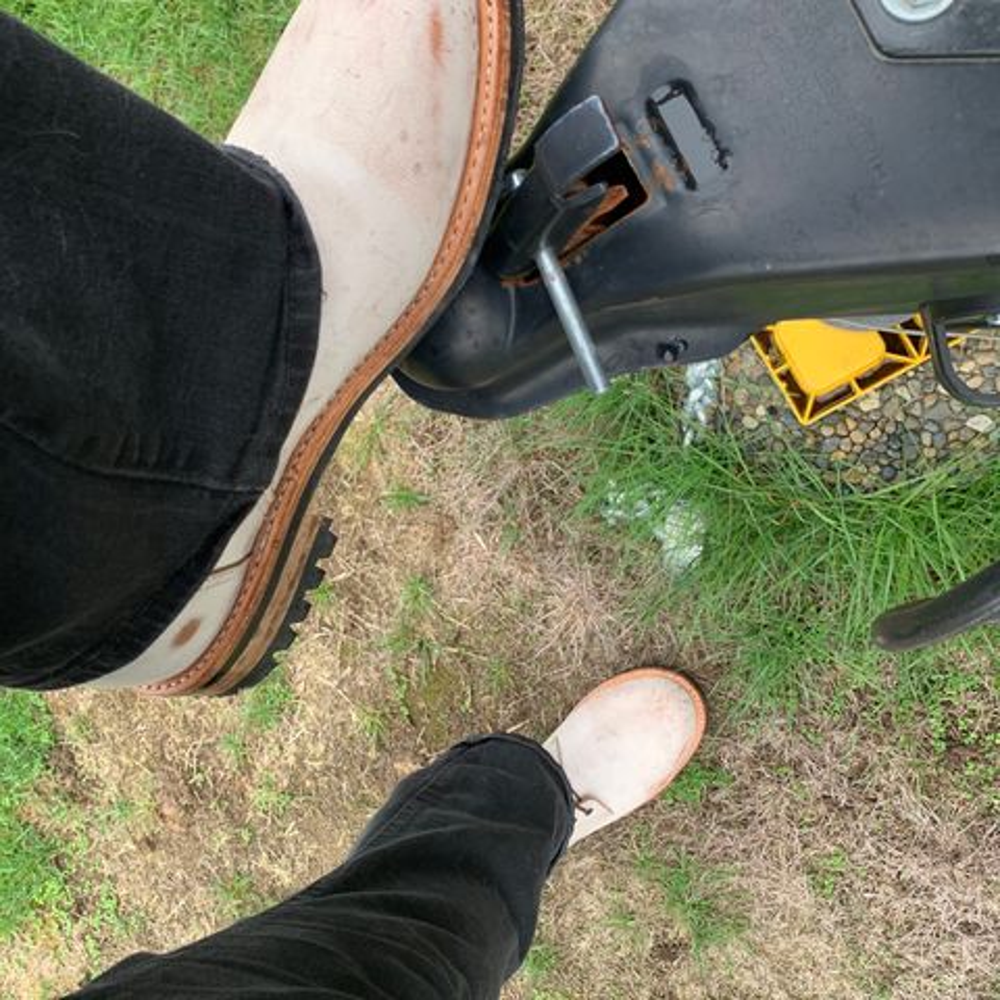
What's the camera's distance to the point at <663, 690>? 111.8 centimetres
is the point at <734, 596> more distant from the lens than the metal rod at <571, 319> yep
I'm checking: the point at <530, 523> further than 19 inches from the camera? yep
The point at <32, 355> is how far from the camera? 70.3 centimetres
